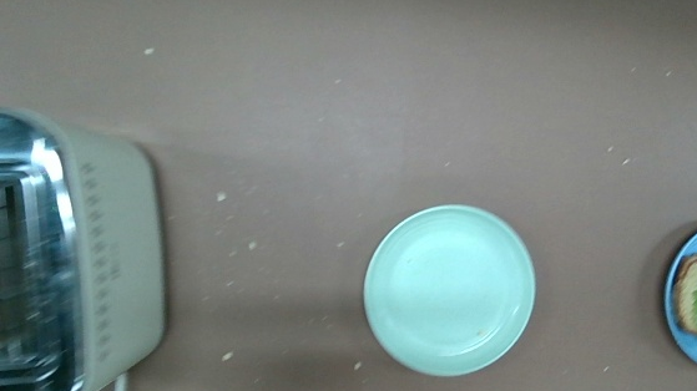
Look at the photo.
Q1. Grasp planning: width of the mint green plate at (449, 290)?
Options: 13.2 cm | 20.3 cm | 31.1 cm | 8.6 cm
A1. 20.3 cm

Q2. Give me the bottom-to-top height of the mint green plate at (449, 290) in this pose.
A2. 1.5 cm

